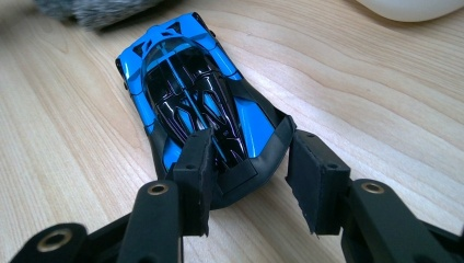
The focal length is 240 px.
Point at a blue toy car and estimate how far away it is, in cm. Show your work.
Location: (194, 95)
Opposite edges: (153, 153), (241, 74)
Apparent span = sqrt((241 - 153)**2 + (153 - 74)**2) = 118 px
Real span ~ 6.0 cm
Distance from the camera = focal length * real span / apparent span = 240 * 6.0 / 118 = 12.2 cm
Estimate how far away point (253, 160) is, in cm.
9.2
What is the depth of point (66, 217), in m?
0.14
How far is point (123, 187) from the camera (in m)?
0.14
